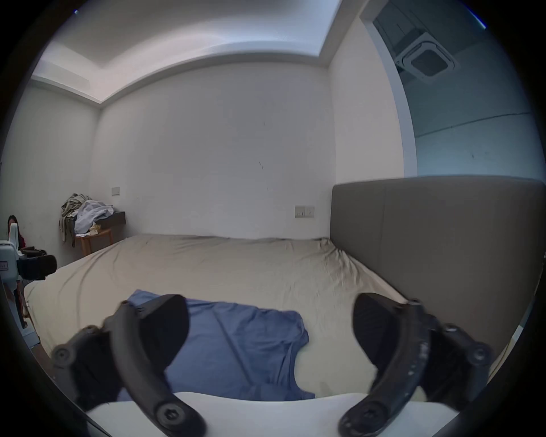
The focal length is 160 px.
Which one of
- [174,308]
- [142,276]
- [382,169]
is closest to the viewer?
[174,308]

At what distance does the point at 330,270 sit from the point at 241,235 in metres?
0.858

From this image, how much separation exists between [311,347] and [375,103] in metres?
1.199

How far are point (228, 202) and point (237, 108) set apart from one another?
89.9 cm

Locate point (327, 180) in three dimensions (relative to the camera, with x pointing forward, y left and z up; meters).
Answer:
(1.373, -0.491, 0.345)

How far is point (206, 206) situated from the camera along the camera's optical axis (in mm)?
1378

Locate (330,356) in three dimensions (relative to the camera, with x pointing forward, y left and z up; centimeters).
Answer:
(31.0, -15.3, -36.6)

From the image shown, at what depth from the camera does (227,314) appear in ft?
1.519

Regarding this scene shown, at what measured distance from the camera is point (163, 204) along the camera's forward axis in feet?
4.455

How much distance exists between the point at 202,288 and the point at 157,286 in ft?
0.734

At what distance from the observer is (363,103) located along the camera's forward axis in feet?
2.583

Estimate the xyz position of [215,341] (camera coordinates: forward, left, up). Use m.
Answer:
(0.353, 0.162, -0.346)

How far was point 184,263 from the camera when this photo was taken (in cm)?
84.7

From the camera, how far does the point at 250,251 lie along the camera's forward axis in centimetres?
110.4

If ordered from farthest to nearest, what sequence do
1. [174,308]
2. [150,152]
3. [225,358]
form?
[150,152], [225,358], [174,308]

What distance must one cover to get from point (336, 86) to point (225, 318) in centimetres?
186.0

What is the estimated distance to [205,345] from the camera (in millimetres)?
334

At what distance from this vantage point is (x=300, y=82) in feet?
3.987

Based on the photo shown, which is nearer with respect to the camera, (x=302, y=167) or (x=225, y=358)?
(x=225, y=358)

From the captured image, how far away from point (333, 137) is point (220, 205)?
120.8cm

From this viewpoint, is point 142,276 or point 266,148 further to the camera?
point 266,148

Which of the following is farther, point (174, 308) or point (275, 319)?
point (275, 319)

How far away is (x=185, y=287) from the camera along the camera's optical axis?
0.611 meters
